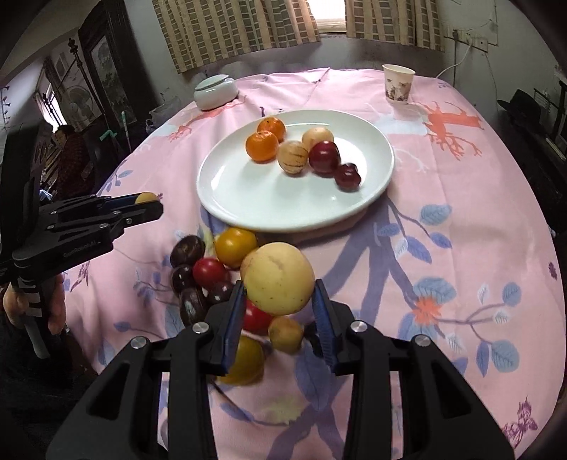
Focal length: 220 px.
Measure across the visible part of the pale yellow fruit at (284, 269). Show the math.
True span ≈ 3.7 cm
Edges: (262, 310), (297, 248)
Span in the image = √((297 − 262)² + (310 − 248)²) = 71 px
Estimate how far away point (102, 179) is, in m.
1.459
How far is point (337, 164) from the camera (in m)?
0.240
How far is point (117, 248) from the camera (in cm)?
27.7
